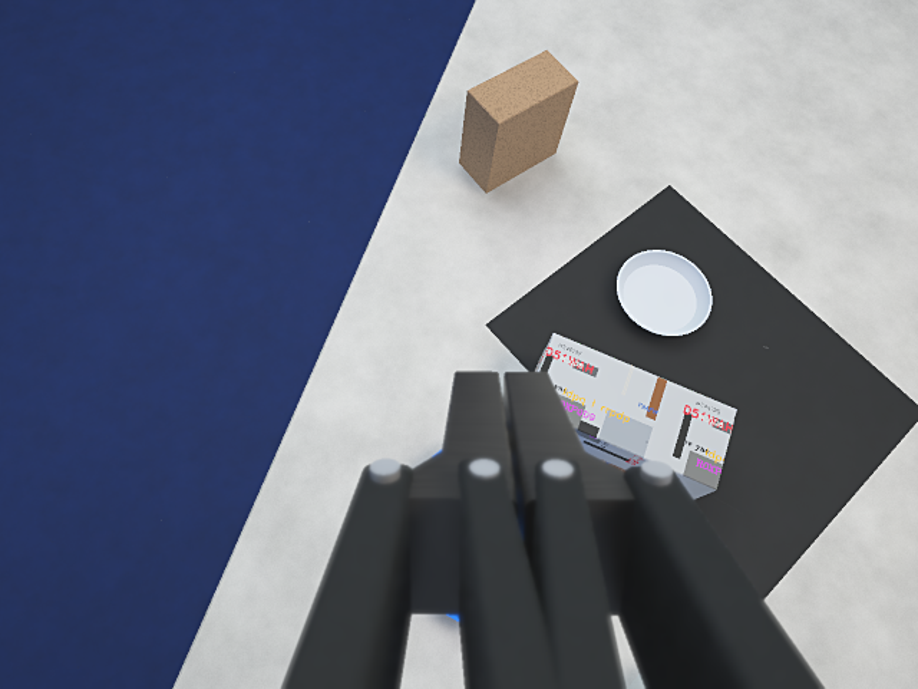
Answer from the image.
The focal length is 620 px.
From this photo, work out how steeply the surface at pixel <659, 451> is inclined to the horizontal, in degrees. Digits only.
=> 0
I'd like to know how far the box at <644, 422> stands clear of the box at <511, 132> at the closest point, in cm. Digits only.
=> 18.1
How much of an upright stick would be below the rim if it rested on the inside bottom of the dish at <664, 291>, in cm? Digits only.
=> 1.1
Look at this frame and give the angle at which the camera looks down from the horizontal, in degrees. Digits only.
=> 66
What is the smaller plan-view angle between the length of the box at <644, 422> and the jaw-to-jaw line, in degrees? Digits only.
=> 23
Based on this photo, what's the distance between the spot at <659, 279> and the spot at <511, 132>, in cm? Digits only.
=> 19.2
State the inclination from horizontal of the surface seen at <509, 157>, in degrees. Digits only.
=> 90
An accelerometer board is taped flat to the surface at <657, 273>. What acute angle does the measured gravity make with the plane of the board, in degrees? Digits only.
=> 89
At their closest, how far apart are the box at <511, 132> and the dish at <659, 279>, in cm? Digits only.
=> 13.9
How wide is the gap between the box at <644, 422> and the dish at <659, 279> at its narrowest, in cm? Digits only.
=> 6.1
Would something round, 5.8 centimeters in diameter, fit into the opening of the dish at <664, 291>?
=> yes
